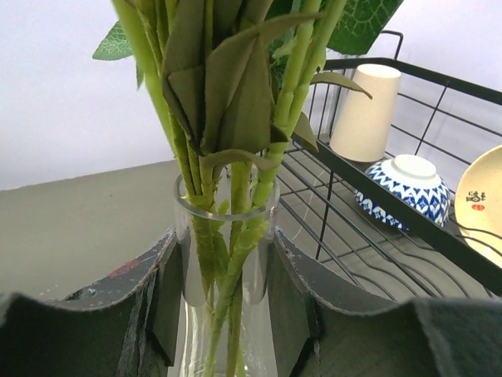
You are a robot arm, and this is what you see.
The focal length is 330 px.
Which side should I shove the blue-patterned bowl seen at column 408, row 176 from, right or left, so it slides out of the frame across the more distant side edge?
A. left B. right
B.
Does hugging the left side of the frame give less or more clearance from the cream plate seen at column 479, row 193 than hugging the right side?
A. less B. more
B.
